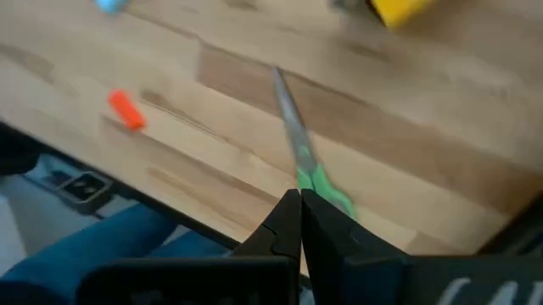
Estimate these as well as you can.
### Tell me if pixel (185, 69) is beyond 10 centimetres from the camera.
yes

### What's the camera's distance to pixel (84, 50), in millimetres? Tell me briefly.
Relative to the camera, pixel (84, 50) sits at a depth of 293 millimetres.

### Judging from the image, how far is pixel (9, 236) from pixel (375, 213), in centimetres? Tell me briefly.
The actual distance between pixel (9, 236) and pixel (375, 213) is close to 275.3 centimetres.

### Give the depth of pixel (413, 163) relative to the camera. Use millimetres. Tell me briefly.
The distance between the lens and pixel (413, 163) is 241 millimetres.

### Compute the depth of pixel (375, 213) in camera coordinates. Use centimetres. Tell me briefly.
In this image, the depth of pixel (375, 213) is roughly 27.5 centimetres.

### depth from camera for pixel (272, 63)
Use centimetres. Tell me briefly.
The z-distance from the camera to pixel (272, 63) is 23.9 centimetres.

